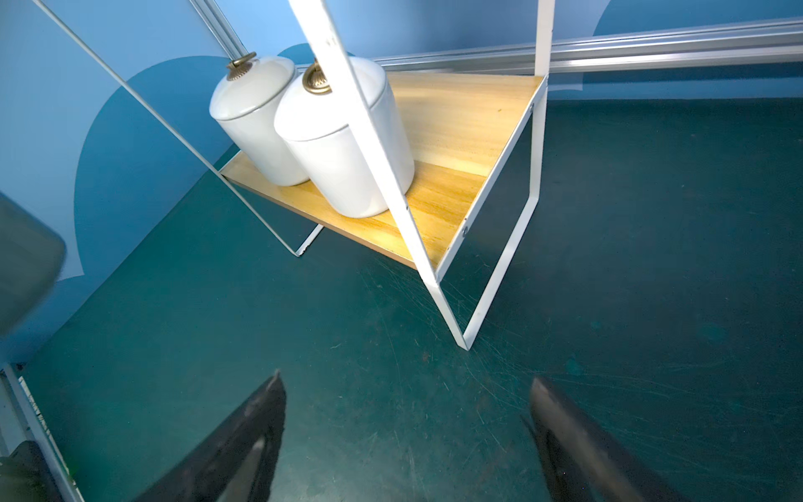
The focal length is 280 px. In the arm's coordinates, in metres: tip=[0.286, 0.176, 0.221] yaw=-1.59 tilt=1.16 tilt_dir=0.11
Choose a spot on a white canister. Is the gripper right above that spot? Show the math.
White canister: at (249, 91)
Where the gripper would land: (466, 452)
Error right in the image ≈ -0.109 m
Error up in the image ≈ 0.191 m
Image right, in the arm's axes = (cos(yaw), sin(yaw)) = (cos(-1.59), sin(-1.59)) = (-0.019, -1.000)
Image up, in the arm's axes = (-sin(yaw), cos(yaw)) = (1.000, -0.019)
Move = error right × image right + error up × image up = -0.109 × (-0.019, -1.000) + 0.191 × (1.000, -0.019) = (0.193, 0.105) m
New position = tip + move = (0.286, 0.176) + (0.193, 0.105) = (0.479, 0.281) m
Distance to move = √(0.193² + 0.105²) = 0.220 m
Lined up (within 0.02 m)? 0.220 ≥ 0.02, so no
